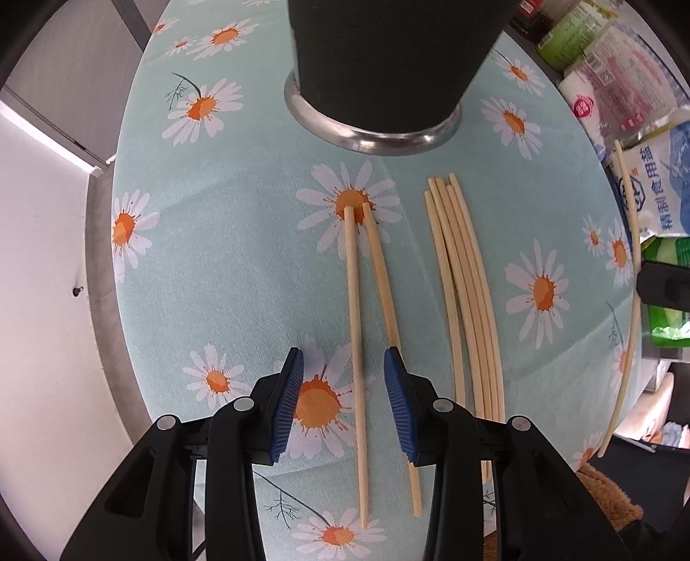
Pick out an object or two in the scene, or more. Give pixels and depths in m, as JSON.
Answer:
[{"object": "black cup", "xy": [375, 65], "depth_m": 0.081}]

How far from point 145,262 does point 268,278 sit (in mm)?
81

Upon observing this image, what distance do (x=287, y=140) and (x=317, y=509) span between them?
0.725ft

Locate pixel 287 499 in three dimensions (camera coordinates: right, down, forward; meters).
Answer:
(-0.035, 0.126, 0.119)

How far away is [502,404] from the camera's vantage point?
129mm

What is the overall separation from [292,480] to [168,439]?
94 millimetres

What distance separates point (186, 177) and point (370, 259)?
120 mm

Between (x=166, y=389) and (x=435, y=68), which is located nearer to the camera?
(x=435, y=68)

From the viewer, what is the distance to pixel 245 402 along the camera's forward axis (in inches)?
3.00

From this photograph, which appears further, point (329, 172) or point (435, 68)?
point (329, 172)

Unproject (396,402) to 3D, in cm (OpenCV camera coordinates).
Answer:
(1.9, 4.4, 9.5)

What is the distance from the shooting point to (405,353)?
5.12 inches

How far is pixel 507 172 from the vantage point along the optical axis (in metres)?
0.143

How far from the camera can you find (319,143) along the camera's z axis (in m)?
0.135

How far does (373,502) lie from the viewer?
0.122 meters

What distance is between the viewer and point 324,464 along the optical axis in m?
0.123

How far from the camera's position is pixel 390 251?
0.133 metres

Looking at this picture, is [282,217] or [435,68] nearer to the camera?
[435,68]
